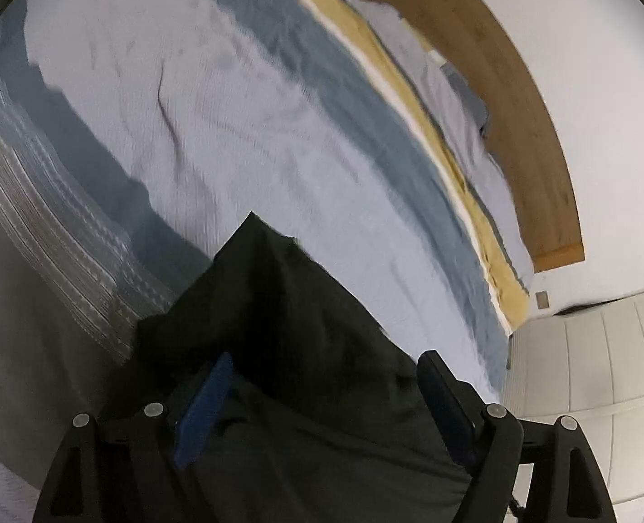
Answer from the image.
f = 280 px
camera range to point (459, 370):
536 mm
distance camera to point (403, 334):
407 mm
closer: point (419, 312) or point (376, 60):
Point (419, 312)
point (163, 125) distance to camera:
217 mm
